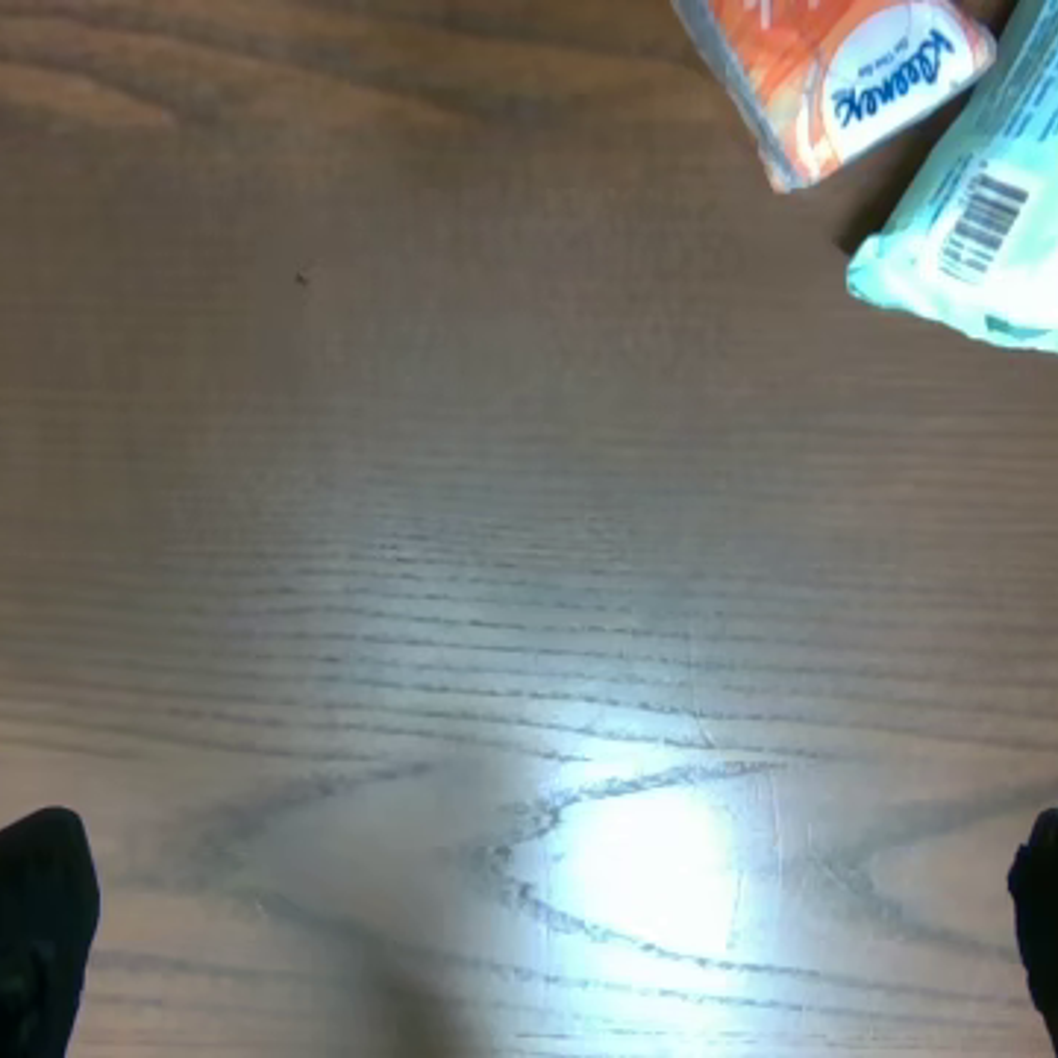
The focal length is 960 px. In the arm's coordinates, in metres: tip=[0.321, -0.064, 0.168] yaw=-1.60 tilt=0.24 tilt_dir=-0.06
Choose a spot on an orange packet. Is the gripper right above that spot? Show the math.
Orange packet: at (836, 69)
Where the gripper would land: (538, 514)
Offset right in the picture ≈ 0.064 m
Offset up in the picture ≈ 0.109 m
Picture right, in the arm's axes = (cos(yaw), sin(yaw)) = (cos(-1.60), sin(-1.60)) = (-0.029, -1.000)
Picture up, in the arm's axes = (-sin(yaw), cos(yaw)) = (1.000, -0.029)
Move = offset right · picture right + offset up · picture up = 0.064 · (-0.029, -1.000) + 0.109 · (1.000, -0.029) = (0.107, -0.067) m
New position = tip + move = (0.321, -0.064) + (0.107, -0.067) = (0.428, -0.131) m
Length of the move = √(0.107² + (-0.067)²) = 0.126 m
Lined up (within 0.02 m)? 0.126 ≥ 0.02, so no
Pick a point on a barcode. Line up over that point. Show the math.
Barcode: at (991, 201)
Where the gripper would land: (538, 514)
Offset right in the picture ≈ 0.103 m
Offset up in the picture ≈ 0.082 m
Picture right, in the arm's axes = (cos(yaw), sin(yaw)) = (cos(-1.60), sin(-1.60)) = (-0.029, -1.000)
Picture up, in the arm's axes = (-sin(yaw), cos(yaw)) = (1.000, -0.029)
Move = offset right · picture right + offset up · picture up = 0.103 · (-0.029, -1.000) + 0.082 · (1.000, -0.029) = (0.079, -0.105) m
New position = tip + move = (0.321, -0.064) + (0.079, -0.105) = (0.400, -0.169) m
Length of the move = √(0.079² + (-0.105)²) = 0.131 m
Lined up already (within 0.02 m)? 0.131 ≥ 0.02, so no
